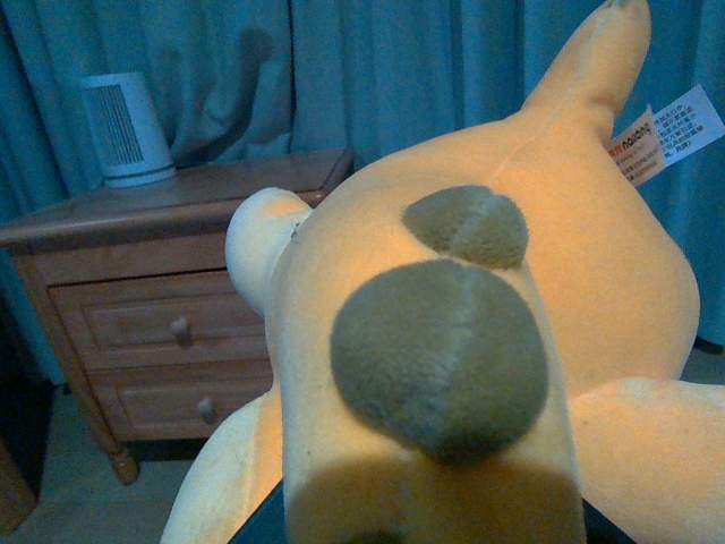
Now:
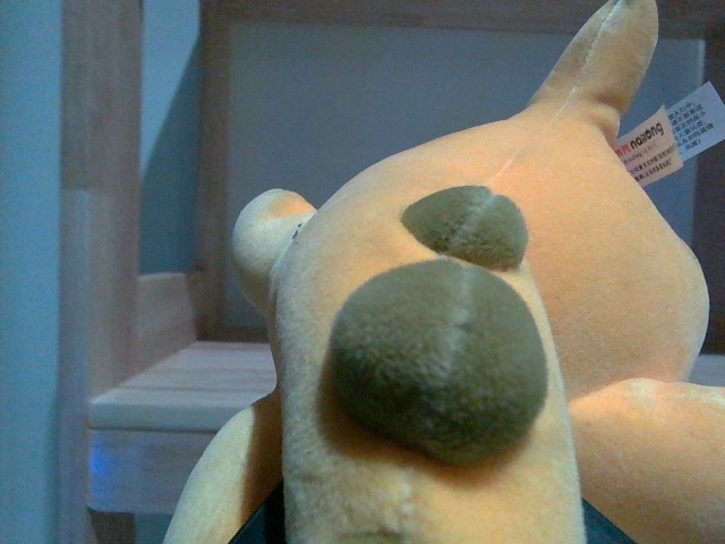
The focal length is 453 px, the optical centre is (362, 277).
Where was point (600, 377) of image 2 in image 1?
moved
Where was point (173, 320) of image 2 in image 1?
out of view
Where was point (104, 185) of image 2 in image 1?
out of view
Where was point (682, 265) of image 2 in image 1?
moved
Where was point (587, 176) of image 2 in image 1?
moved
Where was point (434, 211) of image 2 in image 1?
moved
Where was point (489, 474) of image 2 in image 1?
on the gripper
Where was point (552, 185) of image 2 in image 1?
moved
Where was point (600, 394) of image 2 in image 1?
moved
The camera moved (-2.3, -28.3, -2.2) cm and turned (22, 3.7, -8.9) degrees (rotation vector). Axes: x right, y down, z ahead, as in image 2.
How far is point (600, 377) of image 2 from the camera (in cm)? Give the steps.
In image 1: it moved, so can't triangulate
Estimated depth ≈ 11.3 cm
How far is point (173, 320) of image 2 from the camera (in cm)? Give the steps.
In image 1: out of view, so can't triangulate
Estimated depth ≈ 41.1 cm
